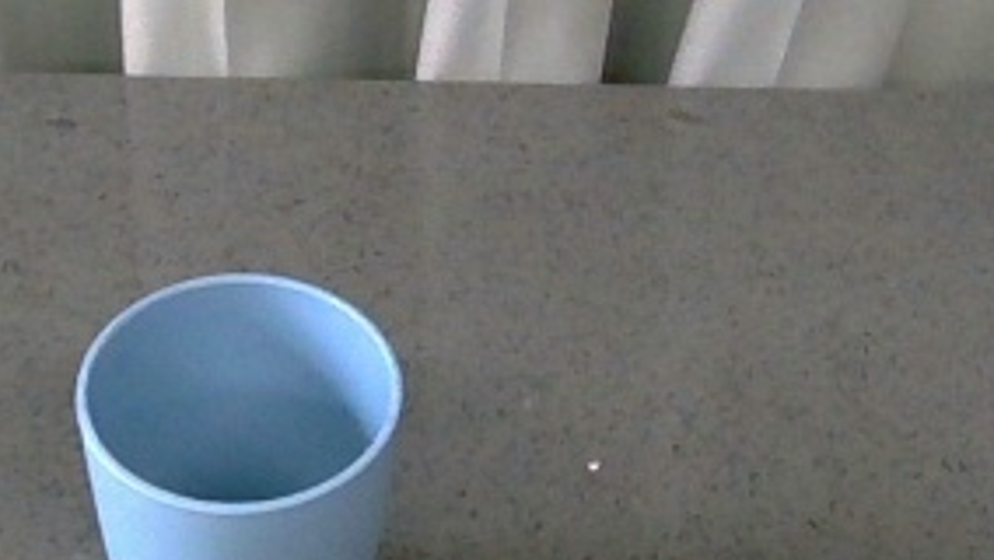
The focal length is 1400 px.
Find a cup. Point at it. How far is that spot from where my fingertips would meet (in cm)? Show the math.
Where the fingertips would meet: pixel (471, 368), depth ≈ 10.2 cm
Cup: pixel (236, 393), depth ≈ 38.9 cm
Forward = object depth − fingertip depth = 38.9 − 10.2 = 28.7 cm
Right of the fingertips ≈ -4.0 cm
Down from the fingertips ≈ 6.8 cm
Straight-line distance = √(forward² + right² + down²) = √(28.7² + (-4.0)² + 6.8²) = 29.8 cm
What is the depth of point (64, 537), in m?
0.428
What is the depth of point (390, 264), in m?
0.541
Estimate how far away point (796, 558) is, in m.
0.426
